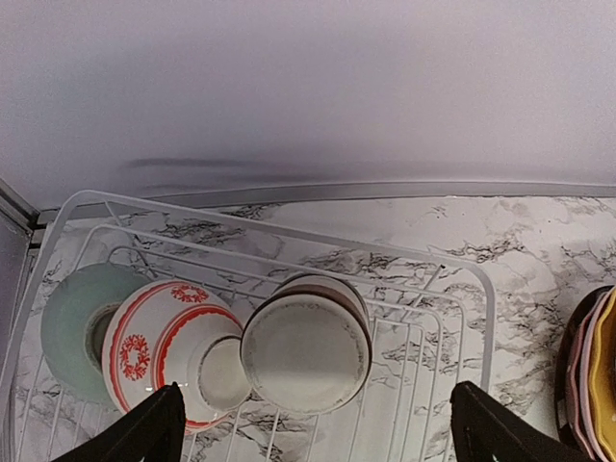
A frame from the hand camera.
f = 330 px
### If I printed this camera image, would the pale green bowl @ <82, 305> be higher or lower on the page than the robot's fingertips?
higher

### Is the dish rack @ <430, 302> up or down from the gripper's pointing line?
down

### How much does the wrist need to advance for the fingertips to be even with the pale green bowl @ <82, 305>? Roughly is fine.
approx. 8 centimeters

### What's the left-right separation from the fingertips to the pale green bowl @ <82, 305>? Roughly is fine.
left by 16 centimeters

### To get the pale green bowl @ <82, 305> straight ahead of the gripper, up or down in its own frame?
down

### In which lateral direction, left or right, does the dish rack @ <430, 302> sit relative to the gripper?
right

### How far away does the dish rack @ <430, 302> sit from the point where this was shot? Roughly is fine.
approx. 29 centimeters

